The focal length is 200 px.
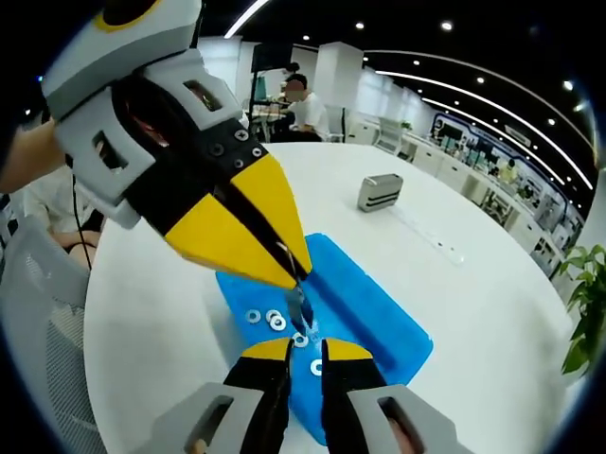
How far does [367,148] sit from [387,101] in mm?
4616

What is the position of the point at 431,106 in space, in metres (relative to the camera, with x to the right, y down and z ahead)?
(3.809, -4.064, 4.145)

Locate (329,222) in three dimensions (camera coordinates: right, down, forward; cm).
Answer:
(4.0, -3.0, 34.1)

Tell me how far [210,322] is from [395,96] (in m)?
5.839

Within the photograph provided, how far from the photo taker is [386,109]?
3.987 m

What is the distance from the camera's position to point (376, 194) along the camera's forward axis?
362 millimetres

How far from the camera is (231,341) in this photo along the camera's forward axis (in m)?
0.167

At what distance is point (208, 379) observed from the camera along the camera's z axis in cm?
13.2

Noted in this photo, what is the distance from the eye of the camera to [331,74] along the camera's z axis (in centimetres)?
255.9

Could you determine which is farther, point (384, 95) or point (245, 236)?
point (384, 95)

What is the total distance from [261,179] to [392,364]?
0.199 metres

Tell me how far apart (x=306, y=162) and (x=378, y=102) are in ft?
15.973

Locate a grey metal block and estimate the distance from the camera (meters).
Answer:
(379, 192), 0.363 meters

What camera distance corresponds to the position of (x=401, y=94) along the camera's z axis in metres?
3.831

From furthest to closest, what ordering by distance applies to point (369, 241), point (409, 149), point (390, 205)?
1. point (409, 149)
2. point (390, 205)
3. point (369, 241)

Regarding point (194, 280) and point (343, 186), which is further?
point (343, 186)

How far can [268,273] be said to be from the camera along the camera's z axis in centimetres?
7.0

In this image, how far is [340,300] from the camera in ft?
0.702
